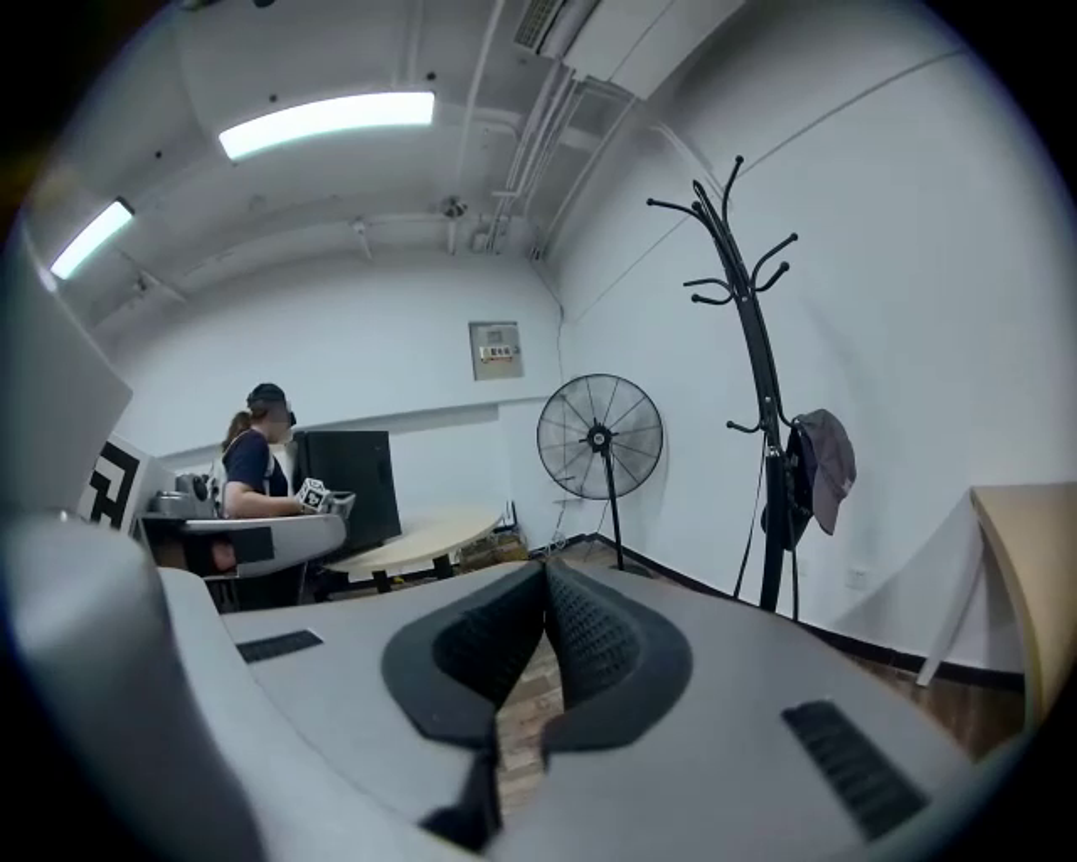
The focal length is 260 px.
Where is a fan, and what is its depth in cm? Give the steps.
Location: (599, 426)
Endpoints: (544, 463), (646, 477)
Size in the image = √((646 - 544)² + (477 - 463)²) = 103 px
True size ≈ 71.1 cm
Depth = focal length · true size / size in the image = 260 · 71.1 / 103 = 179.5 cm
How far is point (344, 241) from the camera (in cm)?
197.3
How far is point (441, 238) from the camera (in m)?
2.358
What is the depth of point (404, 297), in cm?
234.1
